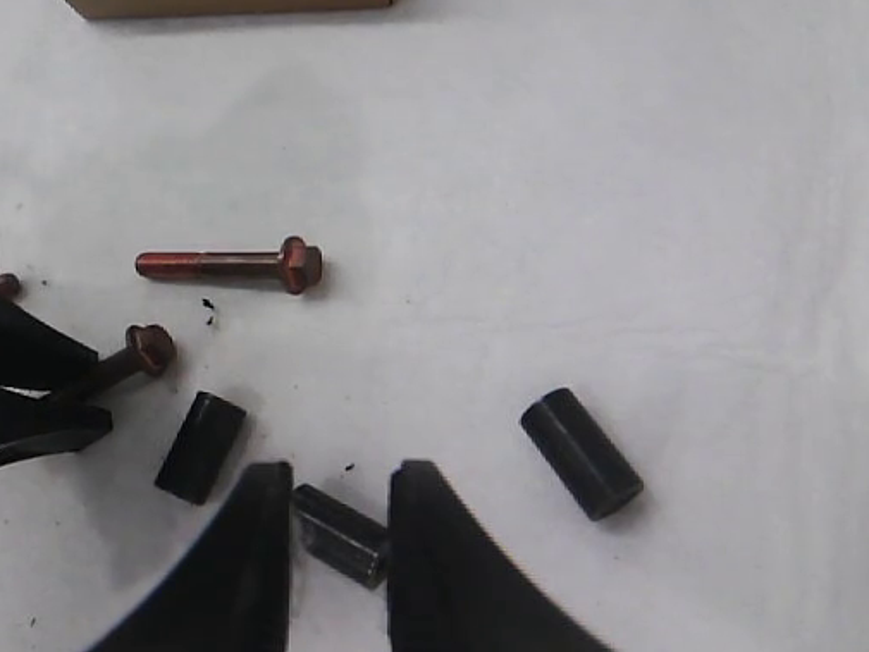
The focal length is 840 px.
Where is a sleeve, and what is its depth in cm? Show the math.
Position in the image: (339, 535)
Edges: (324, 563), (354, 508)
Size in the image = √((354 − 324)² + (563 − 508)²) = 63 px
Physical size ≈ 1.7 cm
Distance = focal length × physical size ÷ size in the image = 840 × 1.7 ÷ 63 = 22.7 cm
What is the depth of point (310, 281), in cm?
28.6
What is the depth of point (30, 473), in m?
0.30
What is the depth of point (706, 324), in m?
0.25
